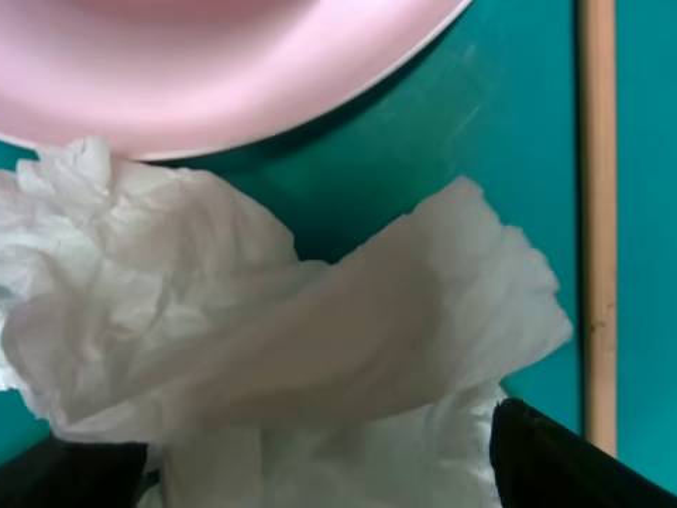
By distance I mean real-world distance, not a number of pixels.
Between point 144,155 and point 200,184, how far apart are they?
0.059 ft

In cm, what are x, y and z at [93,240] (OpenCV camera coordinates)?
(-4.2, -0.2, 7.7)

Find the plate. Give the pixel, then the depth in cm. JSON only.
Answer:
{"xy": [151, 71], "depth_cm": 10.5}

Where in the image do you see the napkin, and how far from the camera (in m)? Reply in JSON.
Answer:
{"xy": [250, 339], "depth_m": 0.070}

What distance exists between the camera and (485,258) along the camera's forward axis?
0.08 metres

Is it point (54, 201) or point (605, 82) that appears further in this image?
point (605, 82)

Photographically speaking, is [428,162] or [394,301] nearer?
[394,301]

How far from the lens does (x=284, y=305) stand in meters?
0.07

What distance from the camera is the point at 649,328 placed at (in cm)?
11.8

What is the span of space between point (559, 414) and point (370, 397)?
0.08 meters

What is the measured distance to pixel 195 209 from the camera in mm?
85

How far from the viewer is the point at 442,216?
79mm

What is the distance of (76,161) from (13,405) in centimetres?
9.0

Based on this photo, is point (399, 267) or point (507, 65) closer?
point (399, 267)

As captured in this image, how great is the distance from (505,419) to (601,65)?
0.08 m

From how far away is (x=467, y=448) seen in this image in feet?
0.36

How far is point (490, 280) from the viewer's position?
3.06 inches

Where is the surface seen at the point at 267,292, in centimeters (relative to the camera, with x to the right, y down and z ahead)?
(-1.2, 0.7, 7.9)

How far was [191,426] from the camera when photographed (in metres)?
0.06
